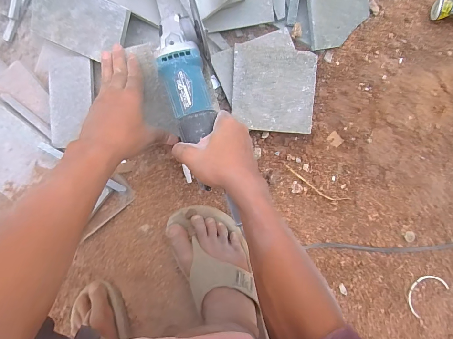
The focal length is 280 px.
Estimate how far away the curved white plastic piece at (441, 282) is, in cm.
53.2
